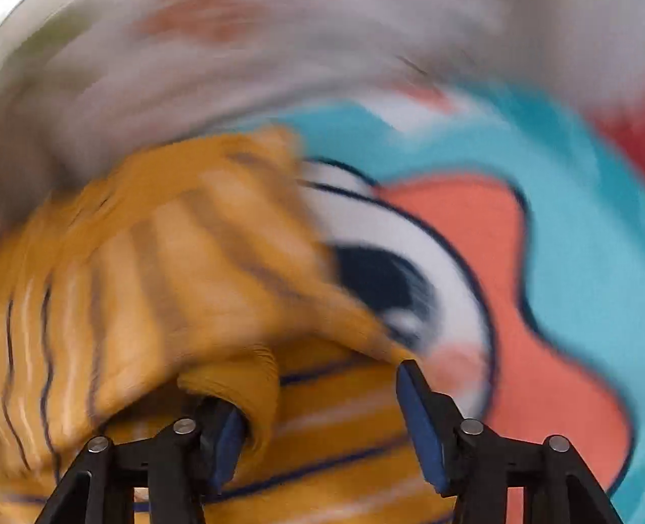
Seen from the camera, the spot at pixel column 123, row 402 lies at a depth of 0.08 m.
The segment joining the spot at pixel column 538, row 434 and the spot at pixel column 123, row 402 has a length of 0.15 m.
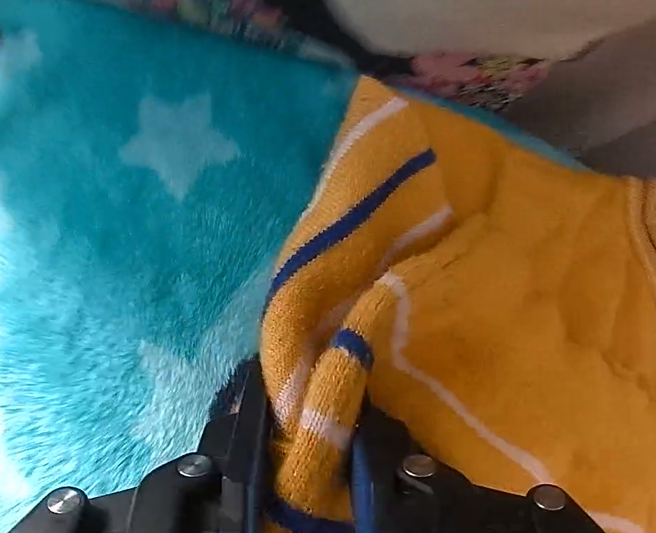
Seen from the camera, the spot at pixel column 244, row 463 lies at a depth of 0.08 m.
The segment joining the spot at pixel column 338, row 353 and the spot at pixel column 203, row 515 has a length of 0.04 m.
